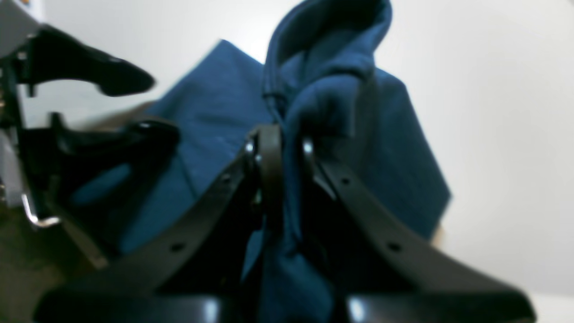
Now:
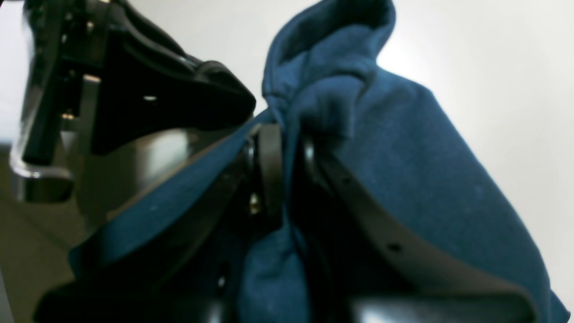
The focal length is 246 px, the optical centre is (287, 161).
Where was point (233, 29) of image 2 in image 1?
[124, 30]
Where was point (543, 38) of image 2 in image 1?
out of view
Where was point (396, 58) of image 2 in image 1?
[240, 21]
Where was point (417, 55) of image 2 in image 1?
[252, 17]
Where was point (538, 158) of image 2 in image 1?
hidden
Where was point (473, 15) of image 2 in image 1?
out of view
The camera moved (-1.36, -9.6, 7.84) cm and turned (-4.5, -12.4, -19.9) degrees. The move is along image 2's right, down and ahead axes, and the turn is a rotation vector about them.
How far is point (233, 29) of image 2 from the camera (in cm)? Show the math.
Same point in image 1: (124, 30)
Lens distortion: small
With the camera's turn undone = (124, 30) rotated by (4.5, 12.4, 19.9) degrees = (238, -20)
Shift in y = -20 − 29 = -49 px
Pixels from centre = -20 − 161 = -181 px
Depth = (focal length × move down − pixels from centre × move ahead) ÷ shift = (246 × (-9.6) − (-181) × 7.84) ÷ (-49) = (-2361.6 − (-1419.04)) ÷ (-49) = -942.56 ÷ (-49) = 19.2 cm
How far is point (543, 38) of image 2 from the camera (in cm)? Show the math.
Same point in image 1: out of view, so can't triangulate
Depth by eye ≈ 16.4 cm
